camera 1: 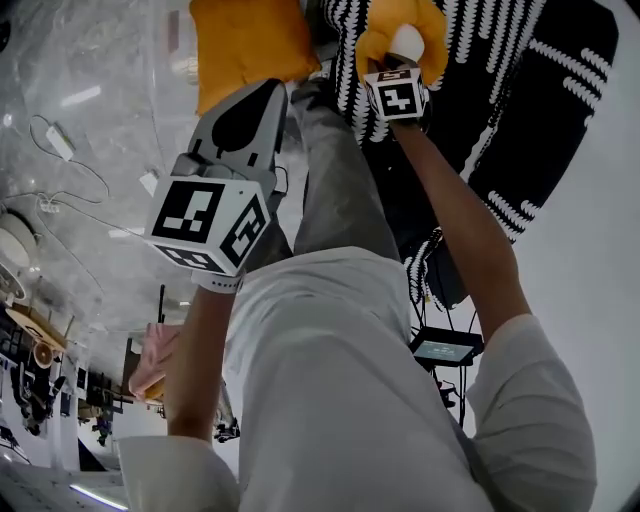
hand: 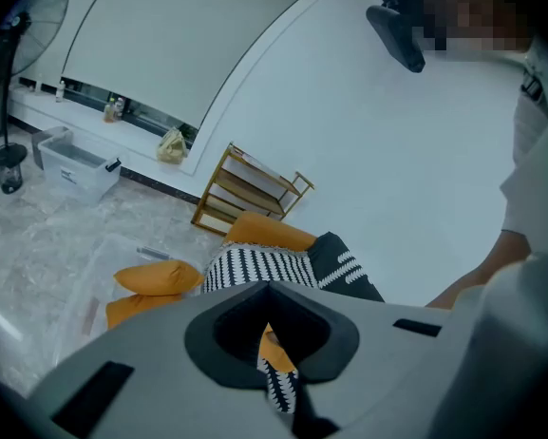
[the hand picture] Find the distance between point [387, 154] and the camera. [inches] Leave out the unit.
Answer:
31.8
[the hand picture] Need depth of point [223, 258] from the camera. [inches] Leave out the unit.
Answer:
26.4
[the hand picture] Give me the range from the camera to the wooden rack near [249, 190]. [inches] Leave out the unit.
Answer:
45.9
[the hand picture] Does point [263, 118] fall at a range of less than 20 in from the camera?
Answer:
nope
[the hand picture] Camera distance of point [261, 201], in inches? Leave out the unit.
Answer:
45.7
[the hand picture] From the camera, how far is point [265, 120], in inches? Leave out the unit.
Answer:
38.0
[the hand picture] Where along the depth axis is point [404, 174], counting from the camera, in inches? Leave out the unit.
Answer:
27.6
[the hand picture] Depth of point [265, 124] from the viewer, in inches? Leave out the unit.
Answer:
39.0
